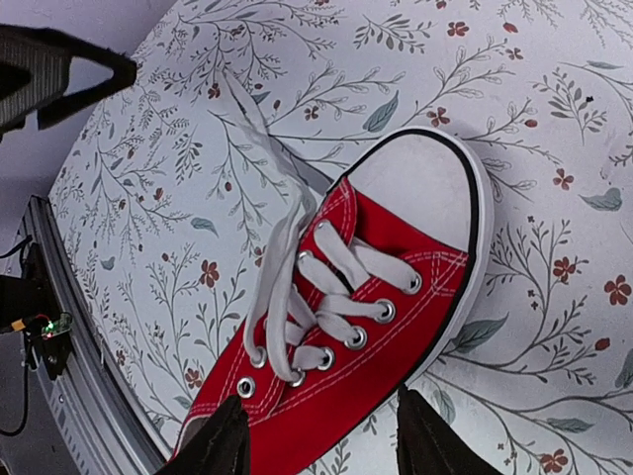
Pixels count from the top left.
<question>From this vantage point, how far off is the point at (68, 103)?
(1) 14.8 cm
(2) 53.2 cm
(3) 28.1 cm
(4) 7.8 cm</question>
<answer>1</answer>
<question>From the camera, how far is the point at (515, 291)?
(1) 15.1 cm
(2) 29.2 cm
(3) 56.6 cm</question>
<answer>1</answer>
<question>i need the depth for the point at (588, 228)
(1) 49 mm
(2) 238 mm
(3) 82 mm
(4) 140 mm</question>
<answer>4</answer>
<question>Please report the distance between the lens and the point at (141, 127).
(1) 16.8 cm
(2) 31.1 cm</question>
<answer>2</answer>
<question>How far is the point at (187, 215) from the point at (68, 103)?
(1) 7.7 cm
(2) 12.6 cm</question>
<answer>2</answer>
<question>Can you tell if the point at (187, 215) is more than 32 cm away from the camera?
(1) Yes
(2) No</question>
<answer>2</answer>
